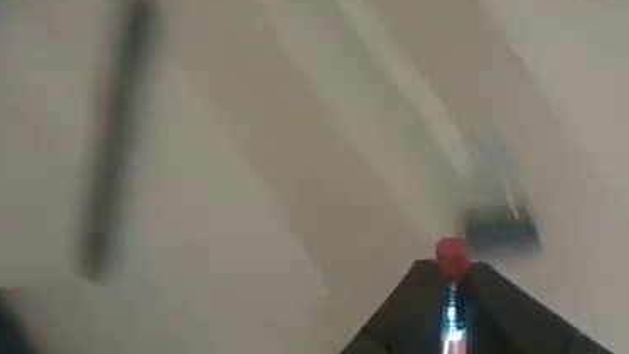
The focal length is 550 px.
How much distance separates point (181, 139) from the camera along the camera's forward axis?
28.1 cm

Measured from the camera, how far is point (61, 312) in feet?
0.891

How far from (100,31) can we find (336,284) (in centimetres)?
17.1

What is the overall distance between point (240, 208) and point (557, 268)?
0.159 m

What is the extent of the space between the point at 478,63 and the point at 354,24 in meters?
0.066

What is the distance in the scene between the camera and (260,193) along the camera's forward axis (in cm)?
27.3

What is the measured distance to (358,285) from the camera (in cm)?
26.2

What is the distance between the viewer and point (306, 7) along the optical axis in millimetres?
287

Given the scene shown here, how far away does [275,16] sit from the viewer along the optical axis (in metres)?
0.287

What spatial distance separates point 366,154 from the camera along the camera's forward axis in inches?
10.73

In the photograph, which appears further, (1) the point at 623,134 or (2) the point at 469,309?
(1) the point at 623,134

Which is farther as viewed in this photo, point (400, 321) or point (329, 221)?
point (329, 221)

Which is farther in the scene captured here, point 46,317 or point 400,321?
point 46,317

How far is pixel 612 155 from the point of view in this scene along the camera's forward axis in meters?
0.262

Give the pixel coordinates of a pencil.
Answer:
(451, 351)

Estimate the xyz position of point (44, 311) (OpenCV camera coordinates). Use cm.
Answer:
(-12.4, 6.3, 27.2)

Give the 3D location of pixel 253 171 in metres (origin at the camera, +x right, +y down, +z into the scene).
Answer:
(-0.028, -0.003, 0.275)

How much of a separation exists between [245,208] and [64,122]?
9.7cm
